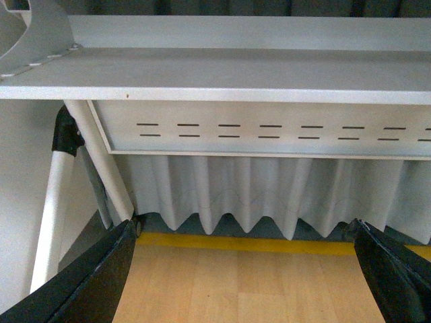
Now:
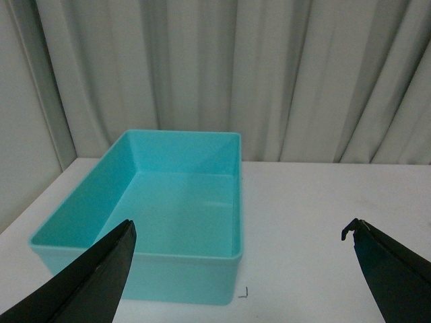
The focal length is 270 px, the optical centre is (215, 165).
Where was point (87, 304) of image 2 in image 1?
on the gripper
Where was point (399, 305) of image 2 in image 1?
on the gripper
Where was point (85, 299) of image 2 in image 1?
on the gripper
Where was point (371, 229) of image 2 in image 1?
on the gripper
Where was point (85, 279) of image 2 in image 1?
on the gripper
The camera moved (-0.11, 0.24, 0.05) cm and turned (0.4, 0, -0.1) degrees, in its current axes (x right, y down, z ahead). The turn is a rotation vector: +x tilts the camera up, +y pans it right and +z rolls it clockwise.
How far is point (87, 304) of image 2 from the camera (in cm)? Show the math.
Same point in image 1: it moves with the camera, so can't triangulate
Estimated depth: about 7.0 cm
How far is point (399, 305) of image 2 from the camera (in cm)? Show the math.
Same point in image 1: it moves with the camera, so can't triangulate
Estimated depth: about 7.8 cm
